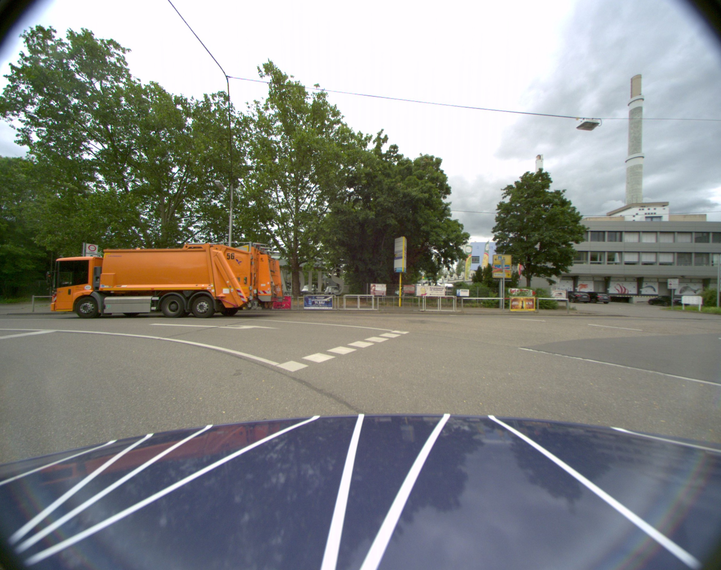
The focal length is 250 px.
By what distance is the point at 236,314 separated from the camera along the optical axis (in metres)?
13.3

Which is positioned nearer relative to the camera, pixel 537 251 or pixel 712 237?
pixel 537 251

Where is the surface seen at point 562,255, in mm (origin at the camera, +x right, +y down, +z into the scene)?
(15655, -2485, 19778)

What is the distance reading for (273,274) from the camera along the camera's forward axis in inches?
511

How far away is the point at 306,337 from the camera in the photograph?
25.7 feet

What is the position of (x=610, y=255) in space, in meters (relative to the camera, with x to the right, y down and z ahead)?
(39.79, -5.22, 40.60)

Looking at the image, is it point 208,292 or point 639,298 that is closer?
point 208,292

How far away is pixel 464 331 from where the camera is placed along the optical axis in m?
9.27

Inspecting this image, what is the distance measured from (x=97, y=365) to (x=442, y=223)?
789 inches

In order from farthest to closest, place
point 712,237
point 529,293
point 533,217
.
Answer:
1. point 712,237
2. point 533,217
3. point 529,293

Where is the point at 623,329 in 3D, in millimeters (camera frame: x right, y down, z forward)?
(10689, 1715, 10344)

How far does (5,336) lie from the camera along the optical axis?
7.79 m

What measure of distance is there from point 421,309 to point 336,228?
336 inches

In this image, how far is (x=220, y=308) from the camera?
11515mm

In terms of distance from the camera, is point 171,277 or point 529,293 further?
point 529,293

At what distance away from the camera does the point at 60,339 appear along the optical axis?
7355 mm

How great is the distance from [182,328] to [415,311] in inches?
473

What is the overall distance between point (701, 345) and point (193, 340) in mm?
15052

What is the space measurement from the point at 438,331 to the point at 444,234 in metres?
11.0

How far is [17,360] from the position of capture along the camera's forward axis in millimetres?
5370

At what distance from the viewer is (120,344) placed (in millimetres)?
6809

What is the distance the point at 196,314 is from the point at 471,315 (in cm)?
1510

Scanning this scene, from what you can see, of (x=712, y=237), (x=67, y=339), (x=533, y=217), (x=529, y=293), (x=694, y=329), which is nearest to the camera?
(x=67, y=339)
